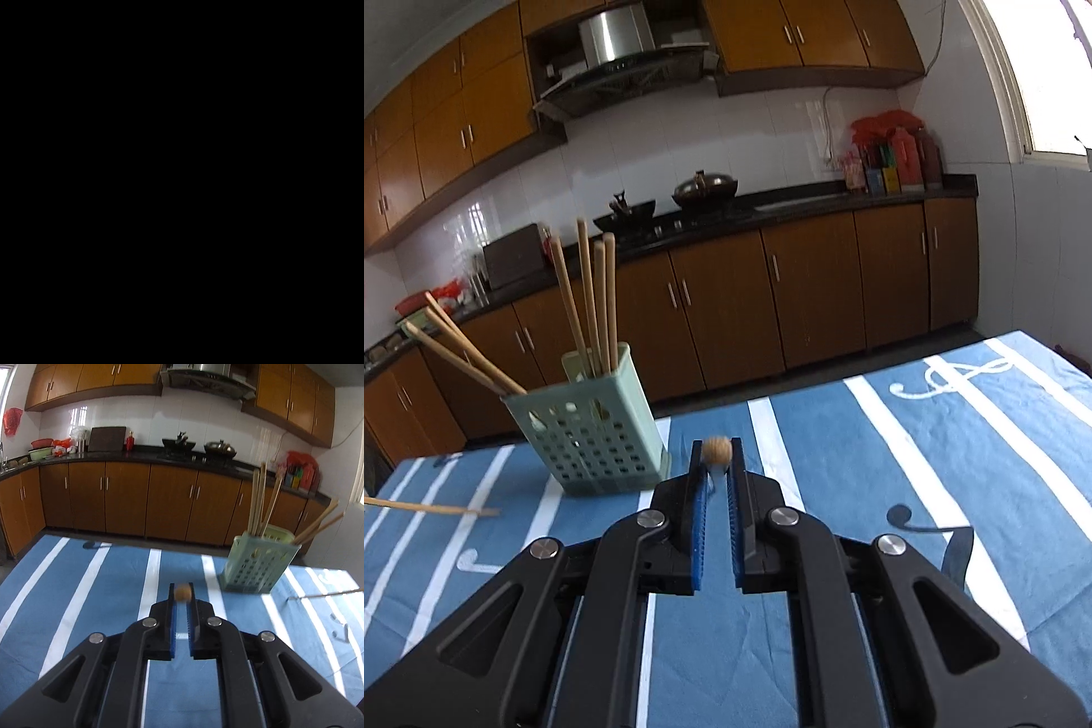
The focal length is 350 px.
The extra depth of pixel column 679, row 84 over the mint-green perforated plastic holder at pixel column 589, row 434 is 1.08 meters.
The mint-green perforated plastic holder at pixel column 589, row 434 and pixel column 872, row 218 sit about 1.41 meters from each other.
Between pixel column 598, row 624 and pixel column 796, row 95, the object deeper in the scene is pixel column 796, row 95.
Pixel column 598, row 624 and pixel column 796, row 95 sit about 2.14 meters from each other.
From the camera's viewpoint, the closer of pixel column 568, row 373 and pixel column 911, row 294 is pixel column 568, row 373.
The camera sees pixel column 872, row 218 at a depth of 1.29 meters.
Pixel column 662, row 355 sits 1.50 meters from the camera.
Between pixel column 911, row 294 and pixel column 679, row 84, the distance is 1.61 meters.
